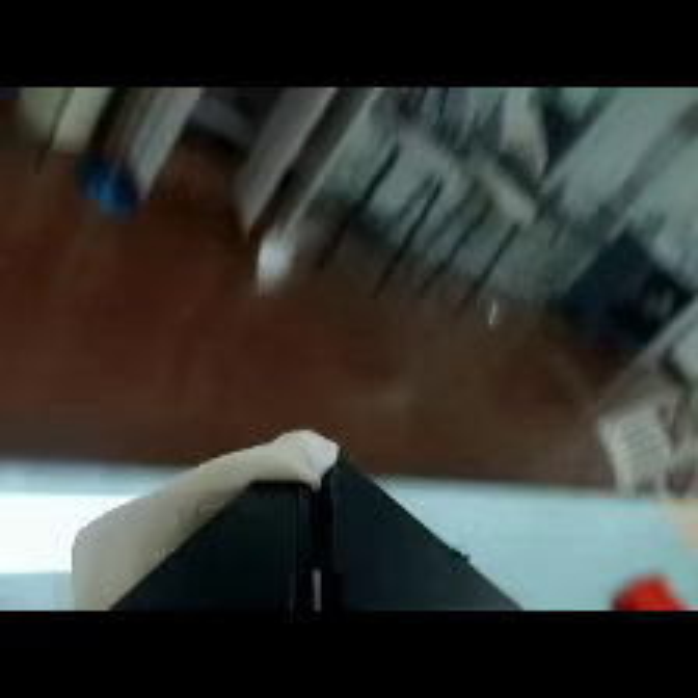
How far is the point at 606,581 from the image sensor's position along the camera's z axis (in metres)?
1.314

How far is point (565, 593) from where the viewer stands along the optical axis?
1.201m

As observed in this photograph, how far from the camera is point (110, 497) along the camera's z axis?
0.747 meters

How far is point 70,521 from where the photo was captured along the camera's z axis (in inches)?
27.45

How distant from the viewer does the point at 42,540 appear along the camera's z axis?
0.665 m

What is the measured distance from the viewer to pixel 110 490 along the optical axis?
29.64 inches

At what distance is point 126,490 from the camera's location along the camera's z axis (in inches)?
30.14
